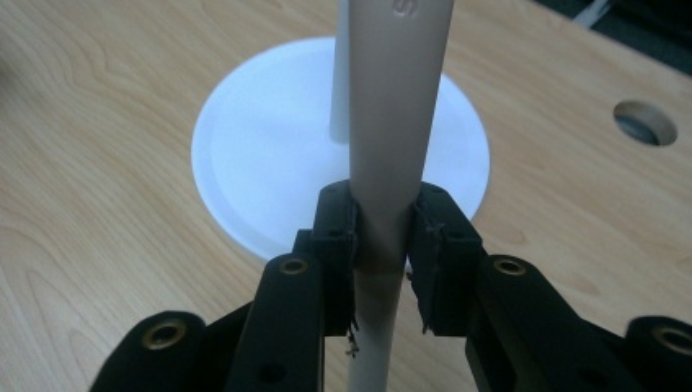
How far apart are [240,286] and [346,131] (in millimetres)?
121

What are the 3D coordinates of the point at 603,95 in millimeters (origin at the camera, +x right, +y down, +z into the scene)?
(222, -86, 303)

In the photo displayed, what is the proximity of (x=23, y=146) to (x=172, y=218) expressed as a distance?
12.8 cm

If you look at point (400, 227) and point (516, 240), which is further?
point (516, 240)

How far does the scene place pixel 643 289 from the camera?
0.717 ft

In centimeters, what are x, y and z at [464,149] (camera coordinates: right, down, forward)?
(8.6, -3.3, 25.5)

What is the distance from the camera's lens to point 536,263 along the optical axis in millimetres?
224

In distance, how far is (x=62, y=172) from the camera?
0.240 m

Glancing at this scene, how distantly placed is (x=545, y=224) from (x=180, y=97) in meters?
0.286

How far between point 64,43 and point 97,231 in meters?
0.195

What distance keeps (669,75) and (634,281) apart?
220 mm

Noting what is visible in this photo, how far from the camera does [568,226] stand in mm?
238

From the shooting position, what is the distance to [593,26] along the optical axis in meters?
1.337

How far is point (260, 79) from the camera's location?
0.909 feet

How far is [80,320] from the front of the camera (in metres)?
0.194

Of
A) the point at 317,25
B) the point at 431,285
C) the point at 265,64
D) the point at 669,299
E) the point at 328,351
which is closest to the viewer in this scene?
the point at 431,285

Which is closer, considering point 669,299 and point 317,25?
point 669,299

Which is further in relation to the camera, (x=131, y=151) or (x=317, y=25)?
(x=317, y=25)

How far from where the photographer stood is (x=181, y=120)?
268 mm

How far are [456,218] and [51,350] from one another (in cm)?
22.2

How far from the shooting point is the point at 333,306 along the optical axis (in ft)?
0.259

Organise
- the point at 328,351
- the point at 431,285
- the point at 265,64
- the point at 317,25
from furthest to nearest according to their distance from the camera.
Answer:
the point at 317,25 > the point at 265,64 > the point at 328,351 > the point at 431,285

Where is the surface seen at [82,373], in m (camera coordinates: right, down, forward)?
(-0.135, 0.092, 0.181)
